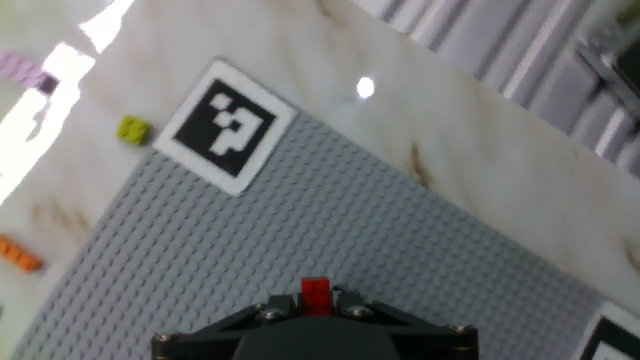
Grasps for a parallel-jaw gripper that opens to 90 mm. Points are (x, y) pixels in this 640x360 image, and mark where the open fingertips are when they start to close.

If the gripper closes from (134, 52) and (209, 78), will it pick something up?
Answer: No

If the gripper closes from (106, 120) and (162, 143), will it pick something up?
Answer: Yes

